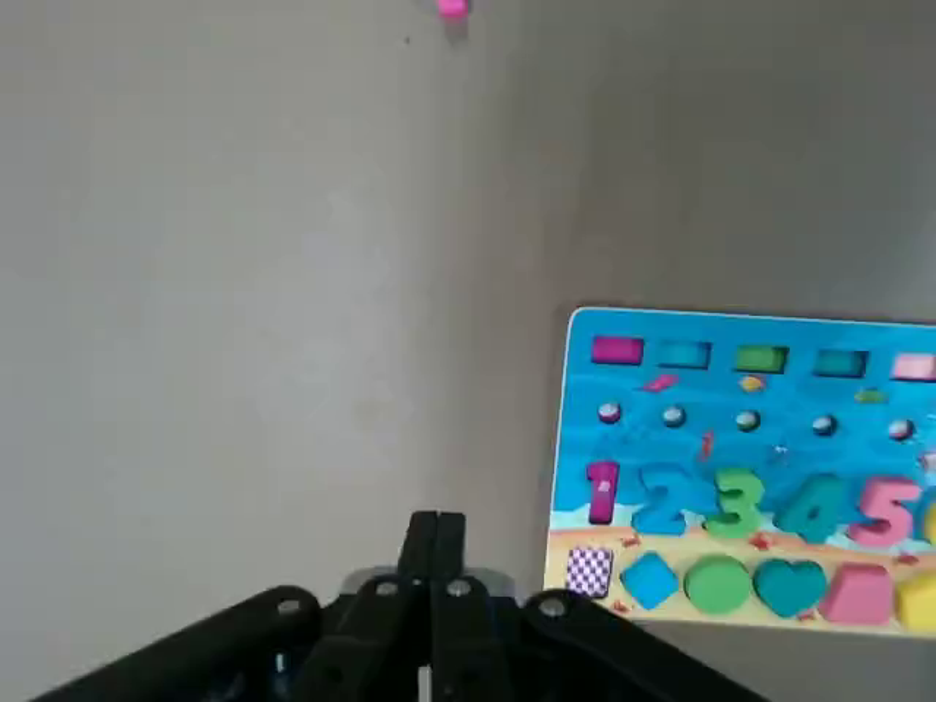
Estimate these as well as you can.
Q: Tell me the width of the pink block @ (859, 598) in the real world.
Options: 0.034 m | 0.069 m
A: 0.034 m
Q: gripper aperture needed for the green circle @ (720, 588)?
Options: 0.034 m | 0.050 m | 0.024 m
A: 0.034 m
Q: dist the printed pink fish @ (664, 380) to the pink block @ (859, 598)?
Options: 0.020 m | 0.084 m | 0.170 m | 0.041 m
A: 0.170 m
